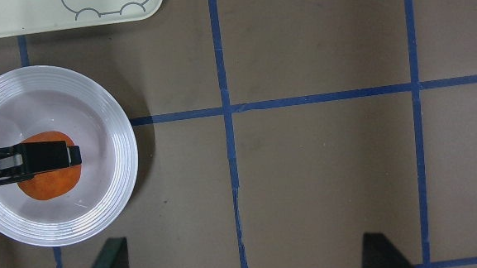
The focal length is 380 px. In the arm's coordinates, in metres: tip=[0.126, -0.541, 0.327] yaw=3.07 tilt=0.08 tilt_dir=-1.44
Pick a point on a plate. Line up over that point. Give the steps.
Plate: pixel (29, 101)
Where the gripper would land: (228, 141)
Offset right in the image ~ -0.240 m
Offset up in the image ~ 0.056 m
Image right, in the arm's axes = (cos(yaw), sin(yaw)) = (cos(3.07), sin(3.07)) = (-0.997, 0.072)
Image up, in the arm's axes = (-sin(yaw), cos(yaw)) = (-0.072, -0.997)
Move = offset right * image right + offset up * image up = -0.240 * (-0.997, 0.072) + 0.056 * (-0.072, -0.997) = (0.235, -0.073) m
Target = tip + move = (0.126, -0.541) + (0.235, -0.073) = (0.361, -0.614) m
Distance to move = sqrt(0.235**2 + (-0.073)**2) = 0.246 m
Lined up already (within 0.02 m)? 0.246 >= 0.02, so no
